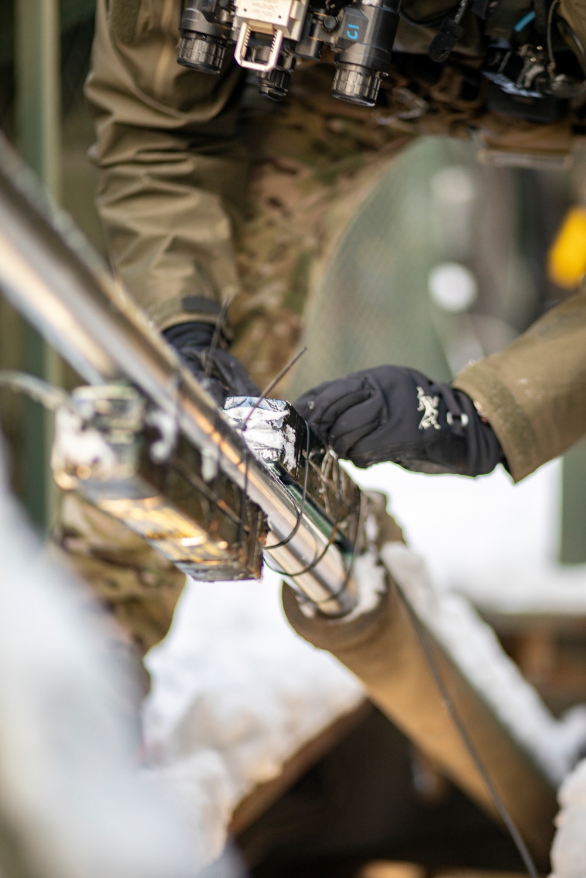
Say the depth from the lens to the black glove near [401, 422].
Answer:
~1.23m.
